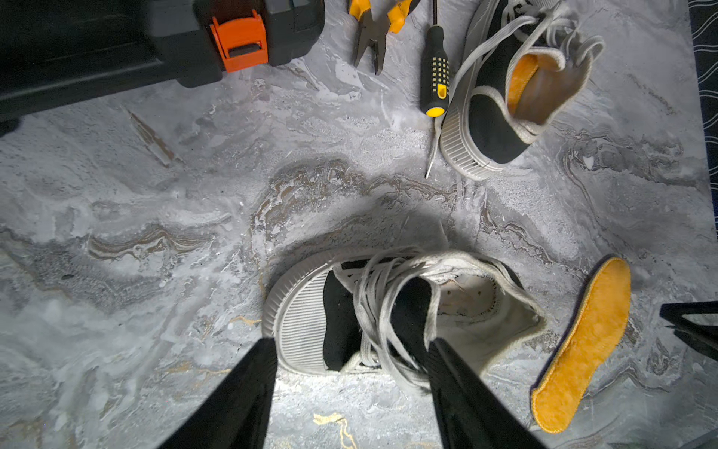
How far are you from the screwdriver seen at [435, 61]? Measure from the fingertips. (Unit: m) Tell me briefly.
The gap is 0.273 meters.
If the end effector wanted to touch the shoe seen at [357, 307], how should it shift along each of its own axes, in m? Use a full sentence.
Move the gripper 0.003 meters right, 0.048 meters down and 0.067 meters forward.
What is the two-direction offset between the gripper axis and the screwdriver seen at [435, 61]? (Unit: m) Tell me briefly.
The gripper should go 0.086 meters right and 0.101 meters up.
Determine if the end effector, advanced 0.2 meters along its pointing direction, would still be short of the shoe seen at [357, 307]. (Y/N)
N
